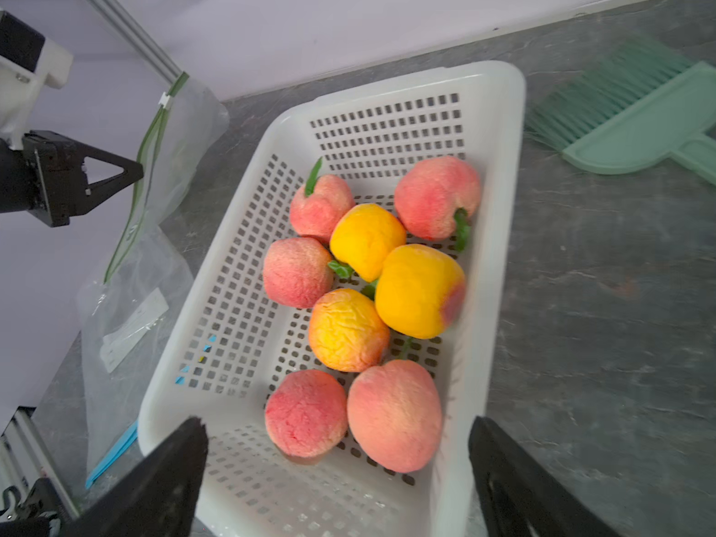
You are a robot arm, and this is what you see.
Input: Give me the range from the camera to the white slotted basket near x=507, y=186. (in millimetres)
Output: 201 mm
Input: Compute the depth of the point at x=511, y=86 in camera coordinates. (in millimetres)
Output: 229 mm
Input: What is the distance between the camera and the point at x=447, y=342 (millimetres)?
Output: 274 mm
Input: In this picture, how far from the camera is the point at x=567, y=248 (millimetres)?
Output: 272 mm
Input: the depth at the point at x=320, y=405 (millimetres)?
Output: 238 mm
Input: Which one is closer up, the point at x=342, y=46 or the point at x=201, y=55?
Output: The point at x=342, y=46
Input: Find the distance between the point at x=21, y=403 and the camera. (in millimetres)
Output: 560 mm
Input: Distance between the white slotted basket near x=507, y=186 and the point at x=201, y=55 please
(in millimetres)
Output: 721 mm
